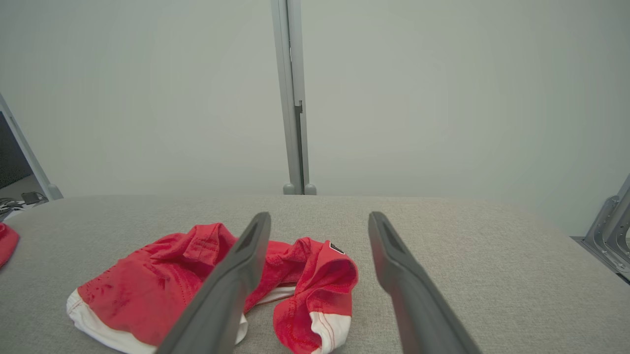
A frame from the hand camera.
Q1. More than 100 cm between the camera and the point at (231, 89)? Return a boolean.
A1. false

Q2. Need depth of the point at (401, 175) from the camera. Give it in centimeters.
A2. Roughly 76.4 cm.

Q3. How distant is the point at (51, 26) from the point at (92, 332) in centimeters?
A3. I get 94.1 cm.

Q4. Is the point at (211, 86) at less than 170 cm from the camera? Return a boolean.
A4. true

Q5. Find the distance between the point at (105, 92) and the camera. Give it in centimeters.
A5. Somewhere near 73.2 cm.

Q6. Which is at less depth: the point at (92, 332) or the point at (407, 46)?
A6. The point at (92, 332) is closer to the camera.

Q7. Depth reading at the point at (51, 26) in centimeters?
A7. That's 64.7 cm.

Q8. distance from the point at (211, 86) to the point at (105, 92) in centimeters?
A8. Straight line: 35.6 cm.

